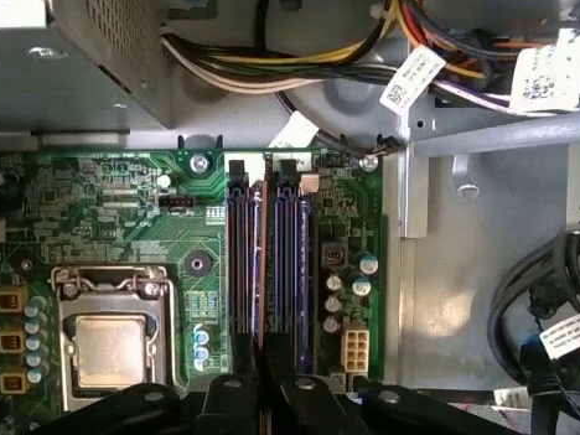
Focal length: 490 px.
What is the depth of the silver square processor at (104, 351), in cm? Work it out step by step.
Actual span ≈ 3.0 cm
Edges: (76, 351), (145, 351)
Apparent span = 145 − 76 = 69 px
Depth = focal length × actual span / apparent span = 490 × 3.0 / 69 = 21.3 cm
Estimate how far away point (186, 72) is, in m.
0.215
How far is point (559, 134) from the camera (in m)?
0.115
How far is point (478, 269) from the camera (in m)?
0.231
